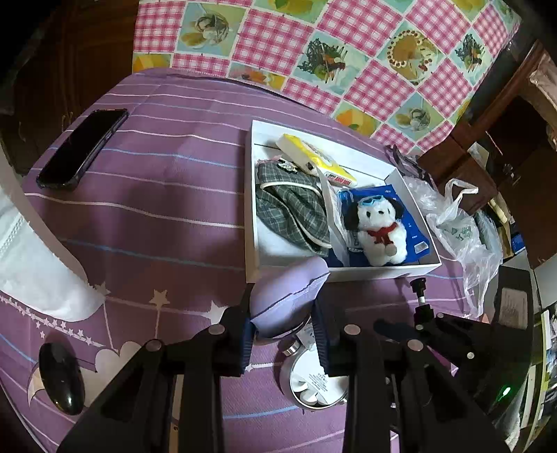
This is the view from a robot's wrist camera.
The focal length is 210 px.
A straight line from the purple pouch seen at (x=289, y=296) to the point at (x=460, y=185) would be 15.9 inches long.
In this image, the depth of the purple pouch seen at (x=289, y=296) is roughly 3.6 inches.
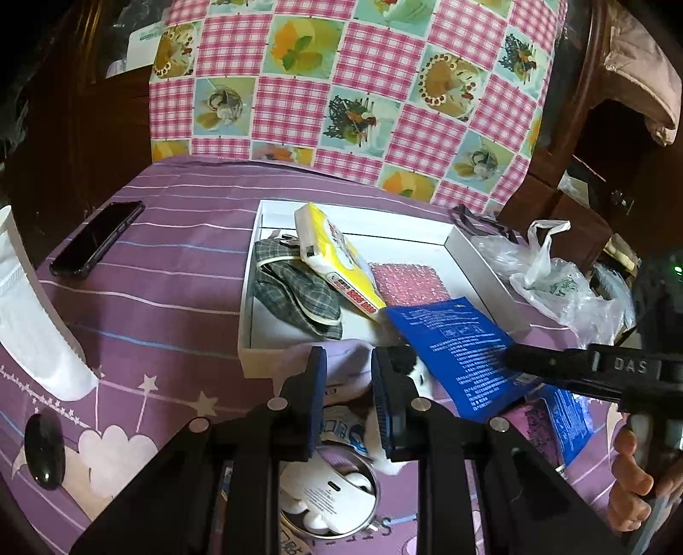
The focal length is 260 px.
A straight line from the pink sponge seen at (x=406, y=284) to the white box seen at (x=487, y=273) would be 4.5 inches long.
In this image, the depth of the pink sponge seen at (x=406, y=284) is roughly 10.0 inches.
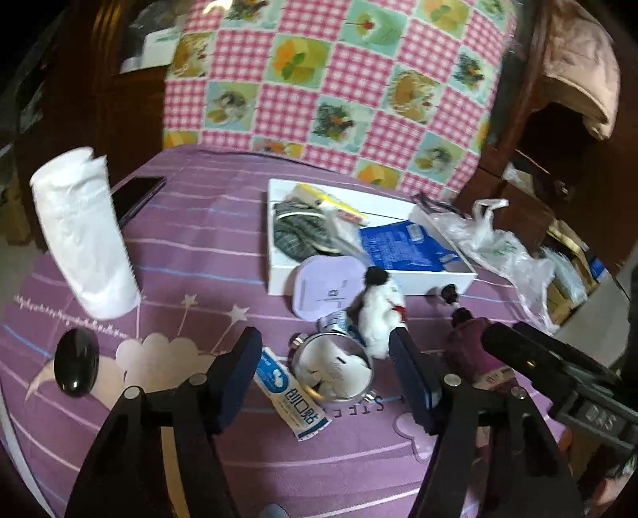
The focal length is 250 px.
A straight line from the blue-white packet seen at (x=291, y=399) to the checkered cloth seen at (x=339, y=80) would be 20.7 inches long.
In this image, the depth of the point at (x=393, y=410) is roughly 6.6 inches.
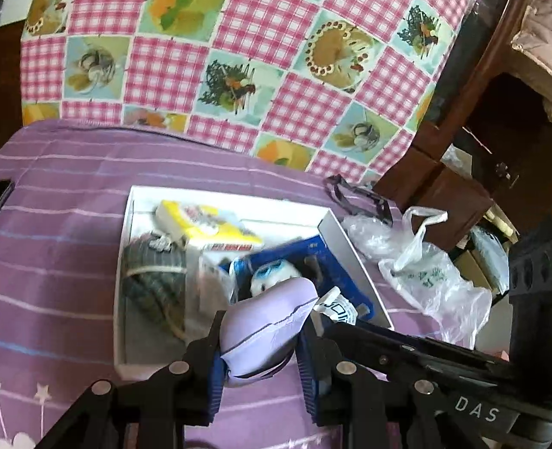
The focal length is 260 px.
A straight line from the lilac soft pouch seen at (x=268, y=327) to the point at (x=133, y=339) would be 6.2 inches long.
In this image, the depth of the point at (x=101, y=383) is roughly 2.3 inches.
